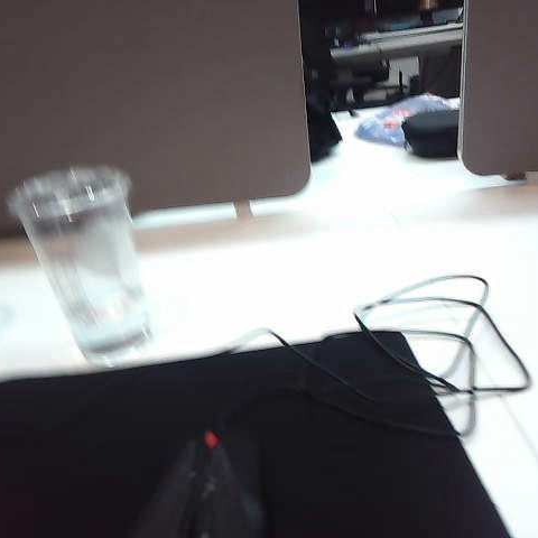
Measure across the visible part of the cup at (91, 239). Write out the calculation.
Real span ≈ 16.2 cm
Endpoints: (58, 172), (142, 341)
Apparent span = √((142 - 58)² + (341 - 172)²) = 189 px
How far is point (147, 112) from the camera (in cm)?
64.7
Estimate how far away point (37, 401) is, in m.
0.399
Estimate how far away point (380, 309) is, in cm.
45.6
